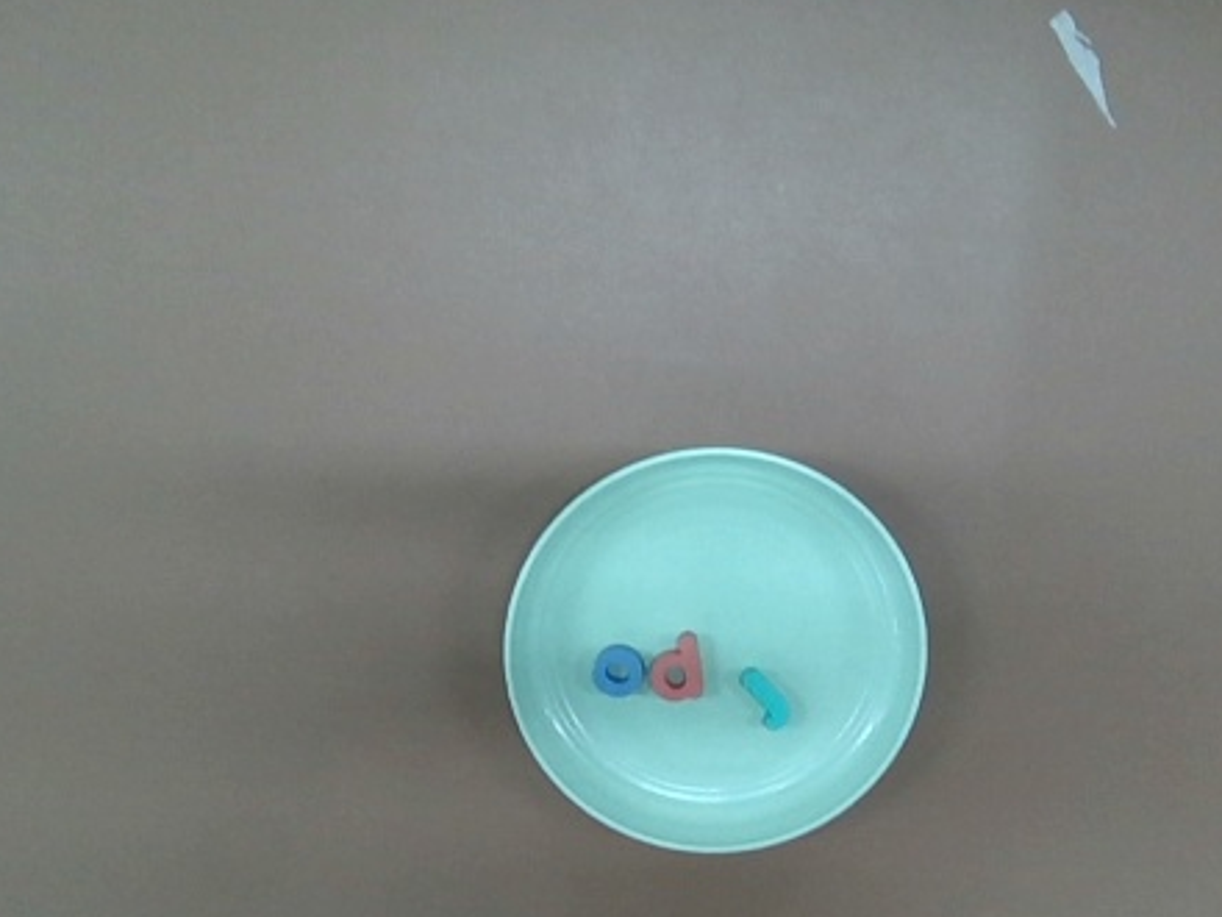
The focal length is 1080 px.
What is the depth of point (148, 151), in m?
0.486
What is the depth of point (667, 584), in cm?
52.1
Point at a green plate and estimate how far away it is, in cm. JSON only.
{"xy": [742, 551], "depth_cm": 51.7}
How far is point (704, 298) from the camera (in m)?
0.497
